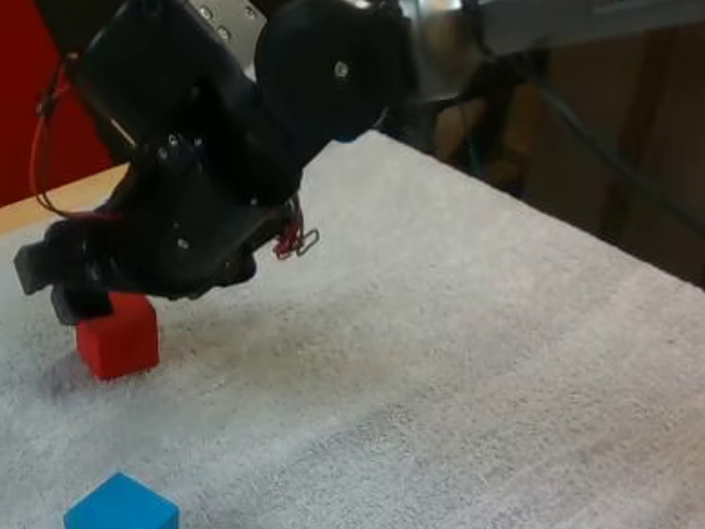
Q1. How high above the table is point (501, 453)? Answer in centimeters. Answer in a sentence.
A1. Its height is 0.0 centimetres.

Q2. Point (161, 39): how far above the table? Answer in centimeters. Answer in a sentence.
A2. It's 22.9 centimetres up.

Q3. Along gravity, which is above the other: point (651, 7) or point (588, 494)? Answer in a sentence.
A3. It's point (651, 7).

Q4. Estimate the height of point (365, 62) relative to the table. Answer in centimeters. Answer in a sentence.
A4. It's 23.6 centimetres up.

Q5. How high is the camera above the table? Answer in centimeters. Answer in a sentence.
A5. It's 40.5 centimetres up.

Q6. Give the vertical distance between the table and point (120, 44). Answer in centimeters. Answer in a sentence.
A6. Its height is 22.5 centimetres.

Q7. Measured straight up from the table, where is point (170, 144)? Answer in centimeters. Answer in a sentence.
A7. It's 18.4 centimetres up.

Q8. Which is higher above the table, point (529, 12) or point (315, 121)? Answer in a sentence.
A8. It's point (529, 12).

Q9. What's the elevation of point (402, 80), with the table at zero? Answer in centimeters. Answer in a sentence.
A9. It's 22.8 centimetres up.

